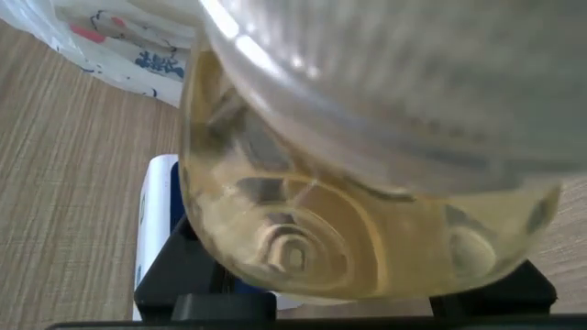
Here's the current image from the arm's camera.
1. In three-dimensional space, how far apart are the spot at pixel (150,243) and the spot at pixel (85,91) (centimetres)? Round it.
17 centimetres
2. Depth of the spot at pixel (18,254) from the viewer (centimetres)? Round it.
18 centimetres
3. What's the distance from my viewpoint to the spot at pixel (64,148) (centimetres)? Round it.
22 centimetres
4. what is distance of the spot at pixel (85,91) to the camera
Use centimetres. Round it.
25 centimetres
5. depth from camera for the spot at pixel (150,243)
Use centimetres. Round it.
16 centimetres
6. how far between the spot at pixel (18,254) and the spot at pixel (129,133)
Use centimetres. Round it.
11 centimetres
